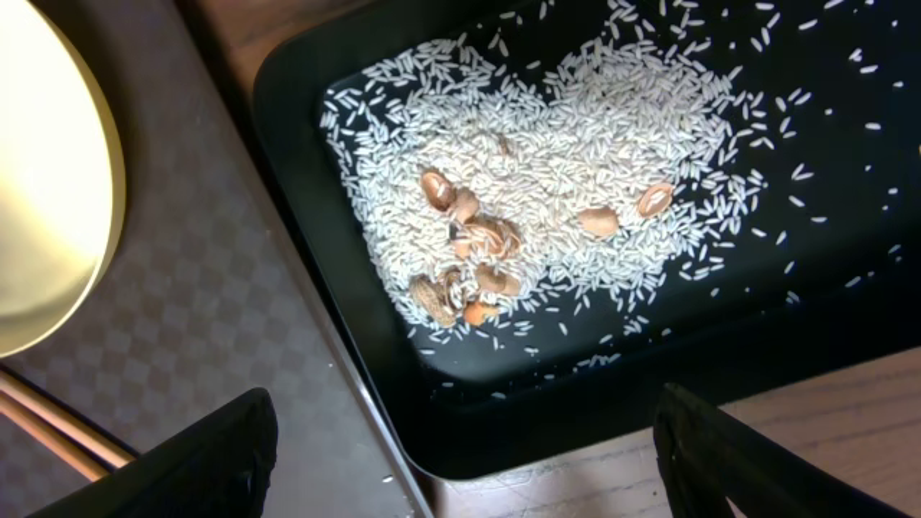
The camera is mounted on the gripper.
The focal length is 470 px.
**For alignment with the black tray located at x=753, y=343, what lateral step should the arm take?
[a] right 13.3cm [b] left 13.3cm**
[a]

**Would the black tray located at x=753, y=343 remain out ahead of the end effector after it moves 20cm forward?
[a] No [b] Yes**
[a]

